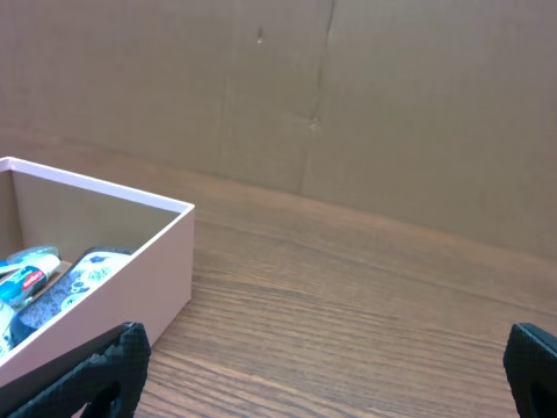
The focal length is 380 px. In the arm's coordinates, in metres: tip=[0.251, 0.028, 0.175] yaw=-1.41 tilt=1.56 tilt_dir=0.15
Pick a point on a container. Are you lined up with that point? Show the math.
Container: pixel (168, 261)
Spot straight below the gripper: below the image
Offset right in the image ≈ -0.107 m
Offset up in the image ≈ 0.193 m
Image right, in the arm's axes = (cos(yaw), sin(yaw)) = (cos(-1.41), sin(-1.41)) = (0.160, -0.987)
Image up, in the arm's axes = (-sin(yaw), cos(yaw)) = (0.987, 0.160)
Move = offset right * image right + offset up * image up = -0.107 * (0.160, -0.987) + 0.193 * (0.987, 0.160) = (0.173, 0.136) m
Target = tip + move = (0.251, 0.028) + (0.173, 0.136) = (0.424, 0.164) m
Distance to move = sqrt(0.173^2 + 0.136^2) = 0.220 m
Lined up (within 0.02 m)? 0.220 >= 0.02, so no
